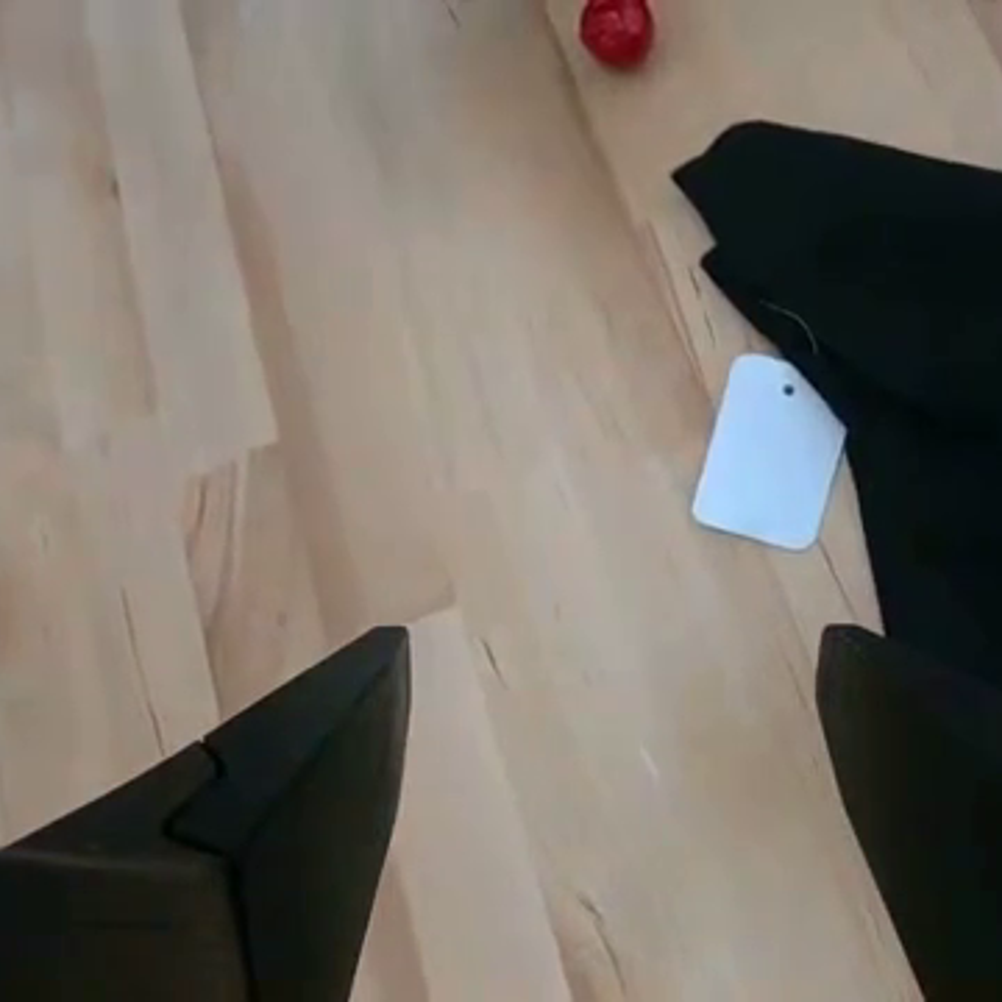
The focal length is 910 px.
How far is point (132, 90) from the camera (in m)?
0.380
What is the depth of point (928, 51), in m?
0.266
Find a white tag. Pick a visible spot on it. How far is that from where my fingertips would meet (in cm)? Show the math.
Where the fingertips would meet: at (632, 664), depth: about 10.9 cm
White tag: at (777, 432), depth: about 25.8 cm
Ahead = object depth - fingertip depth = 25.8 - 10.9 = 14.9 cm
Right of the fingertips: about 5.6 cm
Down from the fingertips: about -4.1 cm
Distance = sqrt(ahead^2 + right^2 + down^2) = sqrt(14.9^2 + 5.6^2 + (-4.1)^2) = 16.4 cm
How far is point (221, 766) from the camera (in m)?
0.069
